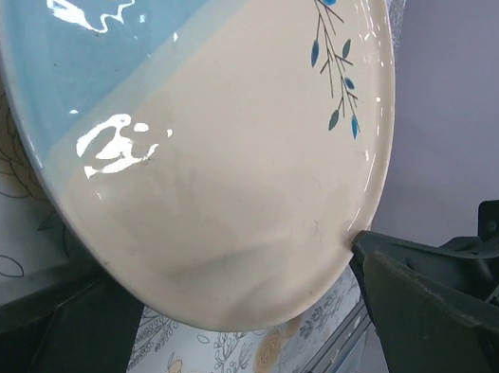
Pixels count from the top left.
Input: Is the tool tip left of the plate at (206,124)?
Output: No
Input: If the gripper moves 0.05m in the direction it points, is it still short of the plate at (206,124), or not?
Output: No
